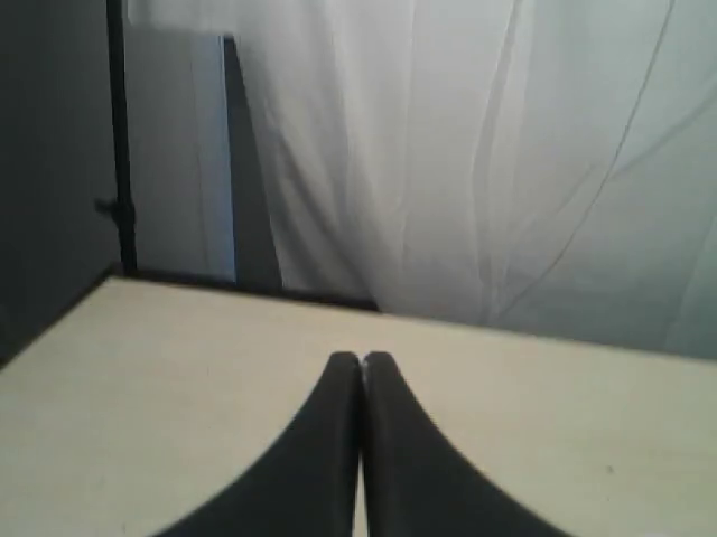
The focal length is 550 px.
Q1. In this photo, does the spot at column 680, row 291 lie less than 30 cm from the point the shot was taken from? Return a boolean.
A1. False

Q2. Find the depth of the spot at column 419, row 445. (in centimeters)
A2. Roughly 7.9 cm.

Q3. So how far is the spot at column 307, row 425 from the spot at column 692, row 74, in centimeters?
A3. Roughly 70.7 cm.

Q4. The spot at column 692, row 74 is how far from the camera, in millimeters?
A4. Roughly 632 mm.

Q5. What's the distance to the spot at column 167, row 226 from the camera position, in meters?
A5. Roughly 0.938 m.

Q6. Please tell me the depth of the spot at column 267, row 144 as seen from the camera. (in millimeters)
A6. Roughly 844 mm.

